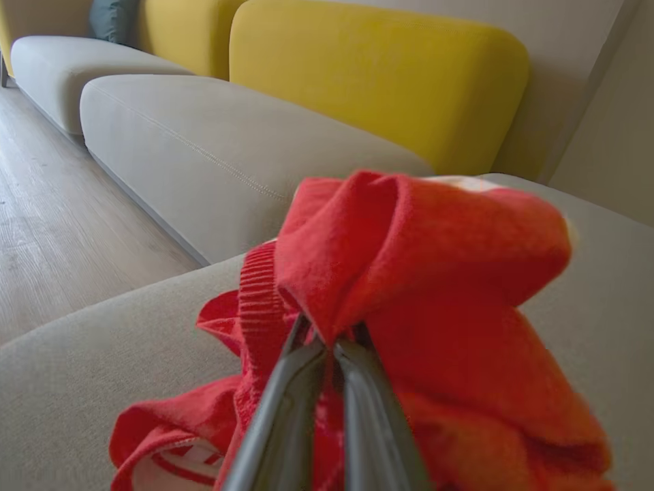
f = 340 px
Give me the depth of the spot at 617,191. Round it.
Approx. 99 cm.

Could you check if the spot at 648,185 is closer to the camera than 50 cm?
Nope.

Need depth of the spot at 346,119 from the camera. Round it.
Approx. 98 cm.

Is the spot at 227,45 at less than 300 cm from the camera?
Yep.

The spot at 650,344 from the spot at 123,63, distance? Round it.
Approx. 160 cm.

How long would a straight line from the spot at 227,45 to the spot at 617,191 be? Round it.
Approx. 149 cm.

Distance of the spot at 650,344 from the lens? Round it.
Approx. 32 cm.

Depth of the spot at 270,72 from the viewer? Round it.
Approx. 116 cm.

